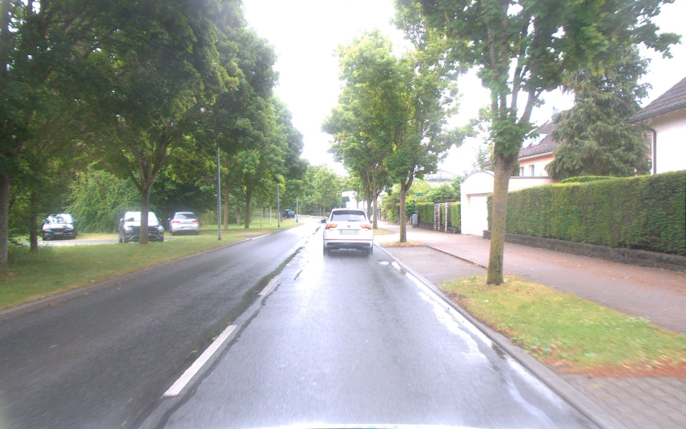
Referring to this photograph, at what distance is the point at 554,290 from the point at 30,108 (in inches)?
408

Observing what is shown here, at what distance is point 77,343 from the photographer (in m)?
6.72

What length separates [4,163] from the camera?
12.4 meters

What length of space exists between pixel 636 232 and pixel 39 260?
16317 millimetres

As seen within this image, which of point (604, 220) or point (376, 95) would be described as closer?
point (604, 220)

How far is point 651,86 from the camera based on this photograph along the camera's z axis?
29.5 meters

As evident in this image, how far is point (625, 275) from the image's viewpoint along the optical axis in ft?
39.1

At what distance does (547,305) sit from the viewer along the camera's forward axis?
868 cm

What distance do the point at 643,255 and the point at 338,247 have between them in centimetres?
948

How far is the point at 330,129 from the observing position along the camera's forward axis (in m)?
27.4

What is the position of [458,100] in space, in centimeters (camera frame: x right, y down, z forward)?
(511, -486, 2669)

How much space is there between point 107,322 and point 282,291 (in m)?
3.62

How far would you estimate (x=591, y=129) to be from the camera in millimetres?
28018

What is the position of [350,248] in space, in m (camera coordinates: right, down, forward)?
(0.07, 1.23, 19.78)

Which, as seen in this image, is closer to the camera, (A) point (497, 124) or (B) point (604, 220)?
(A) point (497, 124)

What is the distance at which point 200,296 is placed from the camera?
1034cm

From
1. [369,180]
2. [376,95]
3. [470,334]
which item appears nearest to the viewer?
[470,334]

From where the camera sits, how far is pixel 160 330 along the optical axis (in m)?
7.48

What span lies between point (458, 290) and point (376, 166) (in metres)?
35.3

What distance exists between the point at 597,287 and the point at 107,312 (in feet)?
27.3

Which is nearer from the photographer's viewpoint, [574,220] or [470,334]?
[470,334]

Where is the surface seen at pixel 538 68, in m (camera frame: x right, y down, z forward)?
(3.61, -2.59, 10.98)

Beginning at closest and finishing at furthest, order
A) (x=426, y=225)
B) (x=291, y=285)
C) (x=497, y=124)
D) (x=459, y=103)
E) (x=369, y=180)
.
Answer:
(x=497, y=124), (x=291, y=285), (x=459, y=103), (x=369, y=180), (x=426, y=225)
